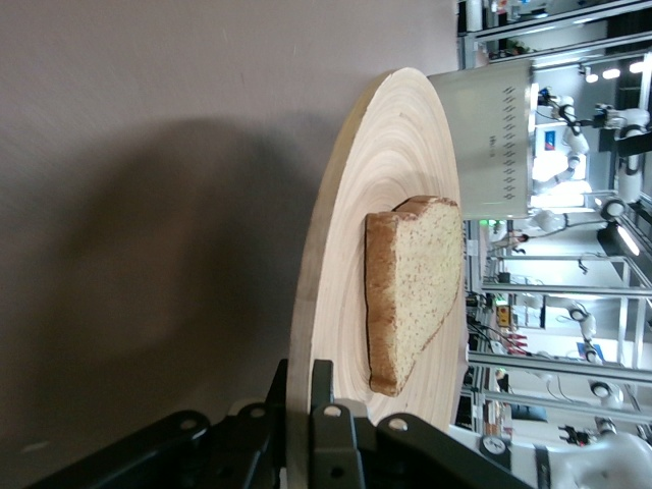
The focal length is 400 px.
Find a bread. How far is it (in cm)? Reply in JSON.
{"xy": [408, 286], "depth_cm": 23.5}
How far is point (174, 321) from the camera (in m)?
0.190
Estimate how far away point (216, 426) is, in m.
0.119
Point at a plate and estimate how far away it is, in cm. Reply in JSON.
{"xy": [347, 254], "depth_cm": 20.2}
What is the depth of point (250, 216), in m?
0.244
